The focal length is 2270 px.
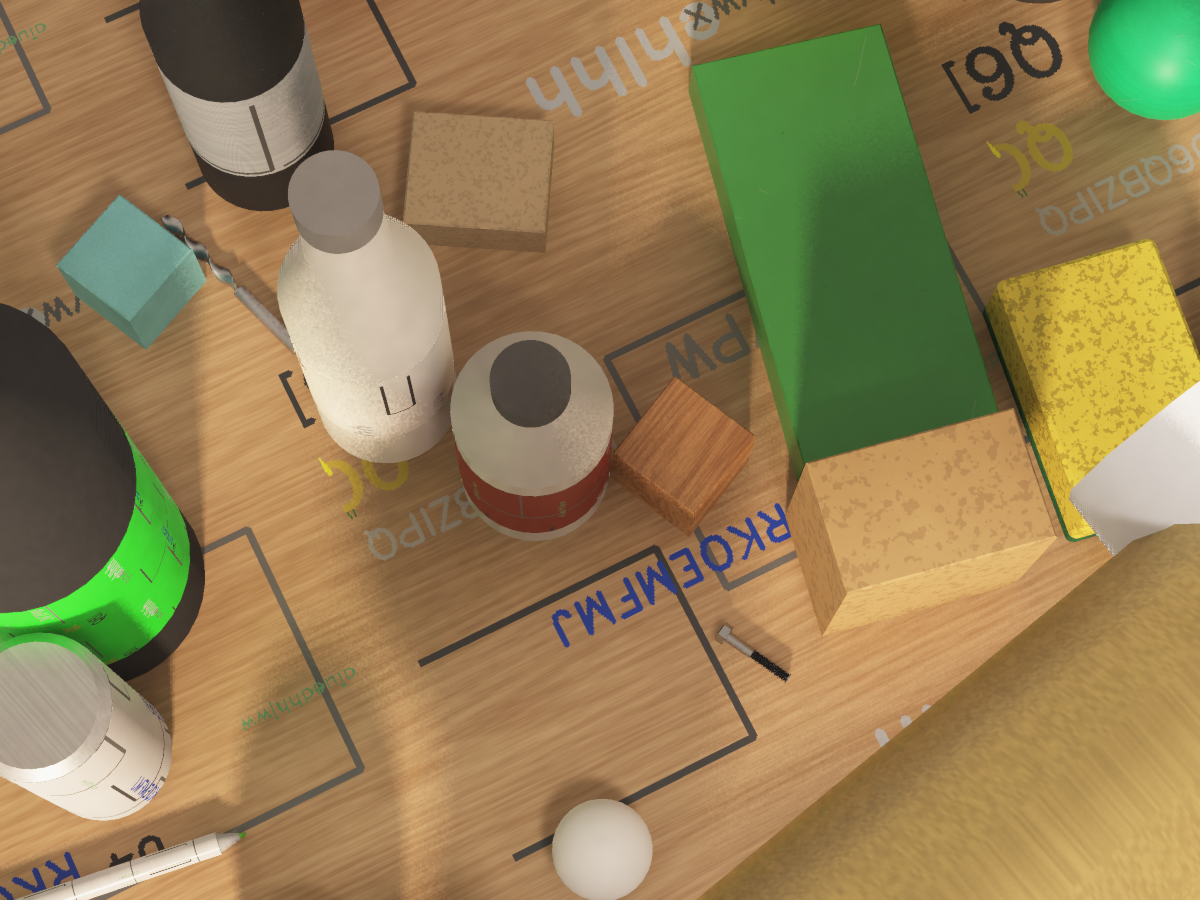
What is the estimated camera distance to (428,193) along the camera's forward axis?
3.154 feet

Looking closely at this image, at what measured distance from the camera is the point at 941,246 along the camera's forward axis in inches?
37.60

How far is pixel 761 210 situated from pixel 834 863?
52.2 cm

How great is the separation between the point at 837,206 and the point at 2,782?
16.49 inches

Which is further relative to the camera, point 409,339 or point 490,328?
point 490,328

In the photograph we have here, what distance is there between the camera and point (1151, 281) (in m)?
0.943

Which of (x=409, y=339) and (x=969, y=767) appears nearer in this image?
(x=969, y=767)

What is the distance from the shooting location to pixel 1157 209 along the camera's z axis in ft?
3.252

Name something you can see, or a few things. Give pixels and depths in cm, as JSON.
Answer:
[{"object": "cube", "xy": [681, 456], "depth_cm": 91.6}, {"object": "block", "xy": [132, 271], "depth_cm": 93.5}]

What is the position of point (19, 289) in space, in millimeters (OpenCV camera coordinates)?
(-249, -69, 975)

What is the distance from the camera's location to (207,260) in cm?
97.3

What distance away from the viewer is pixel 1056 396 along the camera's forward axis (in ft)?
3.050

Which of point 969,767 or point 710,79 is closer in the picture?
point 969,767

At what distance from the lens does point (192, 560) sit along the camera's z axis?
0.911m

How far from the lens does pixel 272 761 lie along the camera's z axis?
923 millimetres

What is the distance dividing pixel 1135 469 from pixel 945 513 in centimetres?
33.6

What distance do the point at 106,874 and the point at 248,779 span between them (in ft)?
0.219

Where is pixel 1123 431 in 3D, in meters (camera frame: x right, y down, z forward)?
(0.214, -0.008, 0.926)
